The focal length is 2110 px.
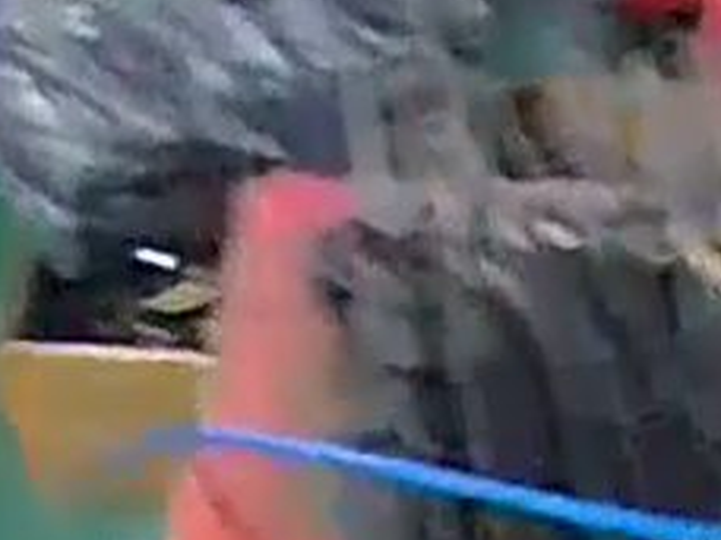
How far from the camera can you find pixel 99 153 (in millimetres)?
1523

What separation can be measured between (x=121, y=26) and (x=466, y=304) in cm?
40.8

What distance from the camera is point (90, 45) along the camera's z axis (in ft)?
4.882

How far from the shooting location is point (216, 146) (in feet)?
4.945

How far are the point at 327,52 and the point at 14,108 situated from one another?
9.13 inches

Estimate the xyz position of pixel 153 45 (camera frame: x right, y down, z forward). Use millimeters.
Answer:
(-146, -158, 1478)

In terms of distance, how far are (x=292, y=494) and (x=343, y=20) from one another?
550 millimetres

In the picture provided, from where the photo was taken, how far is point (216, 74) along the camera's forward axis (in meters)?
1.492

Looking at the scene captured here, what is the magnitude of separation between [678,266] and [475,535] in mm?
224

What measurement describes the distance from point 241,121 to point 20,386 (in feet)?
0.798

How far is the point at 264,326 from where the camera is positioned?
1298 mm

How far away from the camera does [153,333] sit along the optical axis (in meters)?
1.559

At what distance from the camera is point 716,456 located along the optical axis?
100.7cm

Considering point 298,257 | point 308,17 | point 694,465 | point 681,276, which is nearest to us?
point 694,465

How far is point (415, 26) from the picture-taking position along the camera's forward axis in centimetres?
155.2

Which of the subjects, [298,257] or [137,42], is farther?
[137,42]

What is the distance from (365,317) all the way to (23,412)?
1.069ft

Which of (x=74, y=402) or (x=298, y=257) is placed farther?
(x=74, y=402)

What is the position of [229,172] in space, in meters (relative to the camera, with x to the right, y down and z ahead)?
(-0.094, -0.070, 1.507)

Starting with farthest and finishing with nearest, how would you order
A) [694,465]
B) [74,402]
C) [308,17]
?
[308,17]
[74,402]
[694,465]

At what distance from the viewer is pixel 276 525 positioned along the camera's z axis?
1092 mm

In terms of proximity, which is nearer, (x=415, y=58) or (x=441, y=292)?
(x=441, y=292)

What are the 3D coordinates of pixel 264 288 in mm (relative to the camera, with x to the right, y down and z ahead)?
(-59, 12, 1286)
